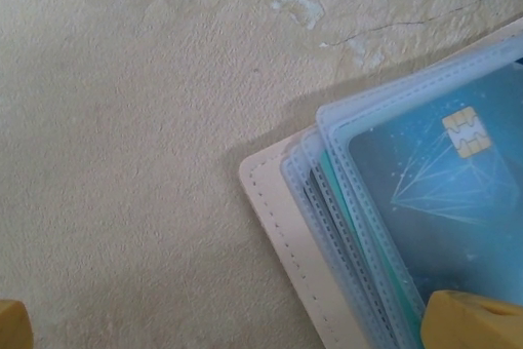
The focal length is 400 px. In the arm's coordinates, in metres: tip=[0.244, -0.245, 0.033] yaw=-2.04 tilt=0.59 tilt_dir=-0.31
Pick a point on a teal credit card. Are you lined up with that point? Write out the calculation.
Teal credit card: at (455, 171)
Going straight down, the gripper lands at: (230, 297)
Error right in the image ≈ 0.056 m
Error up in the image ≈ 0.033 m
Image right, in the arm's axes = (cos(yaw), sin(yaw)) = (cos(-2.04), sin(-2.04)) = (-0.452, -0.892)
Image up, in the arm's axes = (-sin(yaw), cos(yaw)) = (0.892, -0.452)
Move = error right · image right + error up · image up = 0.056 · (-0.452, -0.892) + 0.033 · (0.892, -0.452) = (0.004, -0.065) m
Goal = tip + move = (0.244, -0.245) + (0.004, -0.065) = (0.248, -0.310) m
Distance to move = √(0.004² + (-0.065)²) = 0.065 m
Lined up (within 0.02 m)? 0.065 ≥ 0.02, so no
